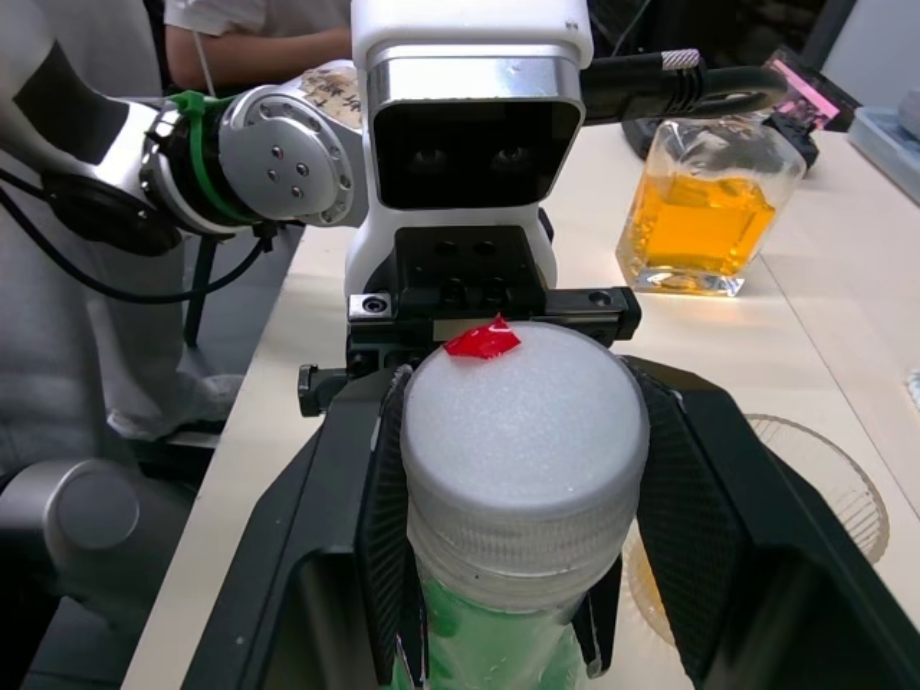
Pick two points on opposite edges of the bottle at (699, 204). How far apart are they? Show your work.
Real span ~ 9.6 cm
Edge pixels: (639, 184), (769, 227)
Apparent span = sqrt((769 - 639)**2 + (227 - 184)**2) = 137 px
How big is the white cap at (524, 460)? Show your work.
Real span ~ 4.7 cm
Edge pixels: (524, 322), (524, 610)
Apparent span = 610 - 322 = 288 px
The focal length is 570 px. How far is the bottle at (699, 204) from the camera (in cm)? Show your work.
Distance from the camera = focal length * real span / apparent span = 570 * 9.6 / 137 = 39.9 cm
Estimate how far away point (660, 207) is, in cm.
39.4
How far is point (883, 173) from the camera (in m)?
0.643
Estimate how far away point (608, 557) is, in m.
0.084
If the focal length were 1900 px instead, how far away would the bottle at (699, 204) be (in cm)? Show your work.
Distance from the camera = focal length * real span / apparent span = 1900 * 9.6 / 137 = 133.1 cm
